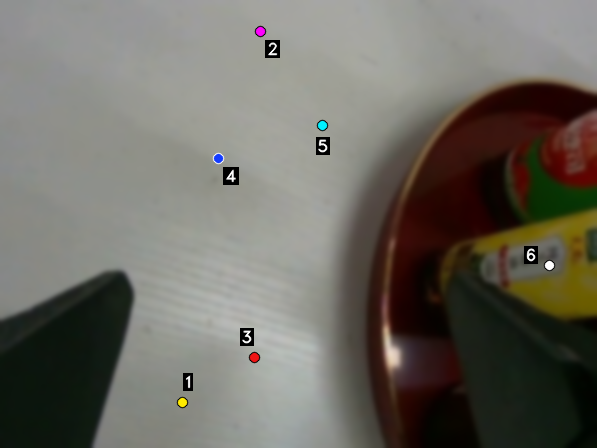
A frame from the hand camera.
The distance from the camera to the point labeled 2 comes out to 0.26 metres.
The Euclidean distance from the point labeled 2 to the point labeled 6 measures 0.17 metres.
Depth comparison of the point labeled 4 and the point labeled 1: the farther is the point labeled 4.
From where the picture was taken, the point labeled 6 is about 0.20 metres away.
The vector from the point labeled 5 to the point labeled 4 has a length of 0.06 metres.
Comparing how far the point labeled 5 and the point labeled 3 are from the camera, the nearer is the point labeled 3.
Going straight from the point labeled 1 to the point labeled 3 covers 0.03 metres.
